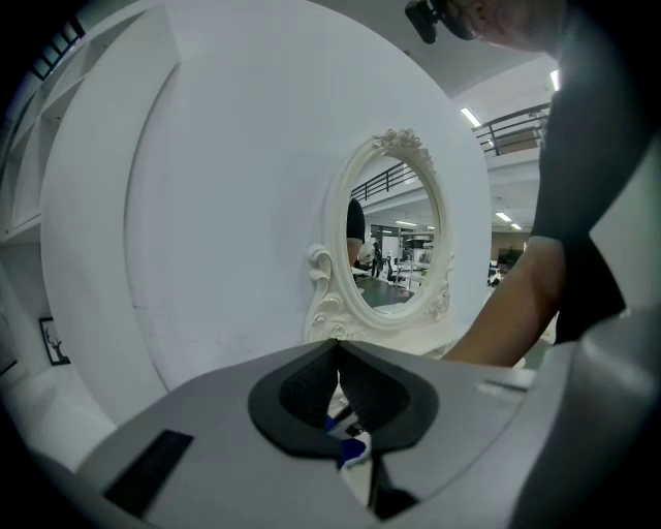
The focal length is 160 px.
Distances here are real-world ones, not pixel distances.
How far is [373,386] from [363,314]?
0.395 m

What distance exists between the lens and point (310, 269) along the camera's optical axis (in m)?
0.423

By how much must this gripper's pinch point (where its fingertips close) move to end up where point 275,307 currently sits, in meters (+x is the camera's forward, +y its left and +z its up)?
(0.294, 0.168, -0.067)

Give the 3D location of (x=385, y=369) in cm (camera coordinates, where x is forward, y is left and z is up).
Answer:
(6.5, -2.5, -5.2)

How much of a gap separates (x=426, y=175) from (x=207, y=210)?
73.6 cm

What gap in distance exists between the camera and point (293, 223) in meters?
0.391

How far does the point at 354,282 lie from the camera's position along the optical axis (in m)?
0.430

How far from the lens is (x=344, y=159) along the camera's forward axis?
394 millimetres

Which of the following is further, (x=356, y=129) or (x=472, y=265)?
(x=472, y=265)

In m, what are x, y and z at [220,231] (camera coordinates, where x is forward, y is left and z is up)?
(0.331, 0.278, 0.078)

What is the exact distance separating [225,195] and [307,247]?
24.8 centimetres

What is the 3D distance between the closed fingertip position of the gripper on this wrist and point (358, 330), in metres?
0.398

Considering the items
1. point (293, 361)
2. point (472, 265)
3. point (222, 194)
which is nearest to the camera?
point (293, 361)

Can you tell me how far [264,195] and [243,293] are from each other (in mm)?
258

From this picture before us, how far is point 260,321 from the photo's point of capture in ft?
1.291

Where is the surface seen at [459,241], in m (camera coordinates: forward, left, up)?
(0.633, -0.607, 0.108)

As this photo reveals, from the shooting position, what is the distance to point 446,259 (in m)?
0.583

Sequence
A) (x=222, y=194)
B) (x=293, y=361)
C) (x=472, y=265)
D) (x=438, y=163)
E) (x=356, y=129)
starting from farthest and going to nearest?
(x=472, y=265)
(x=438, y=163)
(x=356, y=129)
(x=222, y=194)
(x=293, y=361)

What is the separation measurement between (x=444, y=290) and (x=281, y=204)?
0.734 meters

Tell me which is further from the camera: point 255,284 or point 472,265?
point 472,265

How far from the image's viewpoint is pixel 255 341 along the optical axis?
1.293 ft

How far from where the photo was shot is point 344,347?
0.308 ft

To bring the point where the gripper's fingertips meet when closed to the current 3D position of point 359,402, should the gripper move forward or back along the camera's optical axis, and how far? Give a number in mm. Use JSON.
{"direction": "back", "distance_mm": 31}

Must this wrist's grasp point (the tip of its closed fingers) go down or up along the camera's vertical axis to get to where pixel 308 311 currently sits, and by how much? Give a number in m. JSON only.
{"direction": "down", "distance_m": 0.085}

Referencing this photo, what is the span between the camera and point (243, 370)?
62 mm

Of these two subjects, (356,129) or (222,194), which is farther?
(356,129)

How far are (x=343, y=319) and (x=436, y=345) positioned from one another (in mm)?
378
